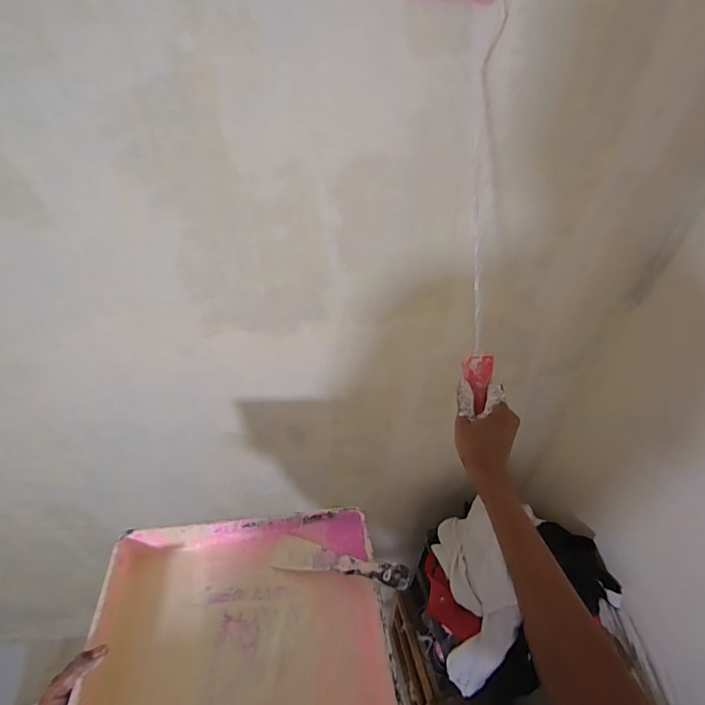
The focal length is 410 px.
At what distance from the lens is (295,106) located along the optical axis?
57.5 cm

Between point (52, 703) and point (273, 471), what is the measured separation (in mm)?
749

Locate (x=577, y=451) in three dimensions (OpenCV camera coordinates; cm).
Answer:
(62.0, 27.4, 112.8)

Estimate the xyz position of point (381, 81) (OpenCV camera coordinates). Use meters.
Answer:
(0.039, -0.368, 0.558)

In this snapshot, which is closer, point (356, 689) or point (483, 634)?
point (356, 689)

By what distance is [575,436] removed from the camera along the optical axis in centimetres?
111.7

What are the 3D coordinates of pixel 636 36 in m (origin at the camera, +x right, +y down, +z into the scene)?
(0.385, -0.428, 0.555)

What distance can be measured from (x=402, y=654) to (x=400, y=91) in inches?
75.88

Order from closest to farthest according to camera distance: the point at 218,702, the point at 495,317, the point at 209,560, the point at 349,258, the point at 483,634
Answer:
the point at 218,702 < the point at 209,560 < the point at 349,258 < the point at 495,317 < the point at 483,634

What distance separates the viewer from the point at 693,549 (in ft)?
2.932

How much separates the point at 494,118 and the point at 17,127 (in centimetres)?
68.4

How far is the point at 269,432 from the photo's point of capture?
108.9cm

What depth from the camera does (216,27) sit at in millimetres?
507

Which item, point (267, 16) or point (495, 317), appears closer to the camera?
point (267, 16)

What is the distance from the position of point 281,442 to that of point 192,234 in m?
0.618

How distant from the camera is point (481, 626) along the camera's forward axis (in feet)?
3.465

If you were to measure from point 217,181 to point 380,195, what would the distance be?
258mm

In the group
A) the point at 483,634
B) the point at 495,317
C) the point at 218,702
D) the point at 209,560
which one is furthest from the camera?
the point at 483,634

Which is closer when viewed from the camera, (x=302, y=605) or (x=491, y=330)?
(x=302, y=605)

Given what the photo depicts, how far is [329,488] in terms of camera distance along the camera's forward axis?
1255 millimetres

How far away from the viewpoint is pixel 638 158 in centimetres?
67.5

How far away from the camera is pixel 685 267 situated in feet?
2.491

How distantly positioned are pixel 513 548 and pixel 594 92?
63.9 centimetres
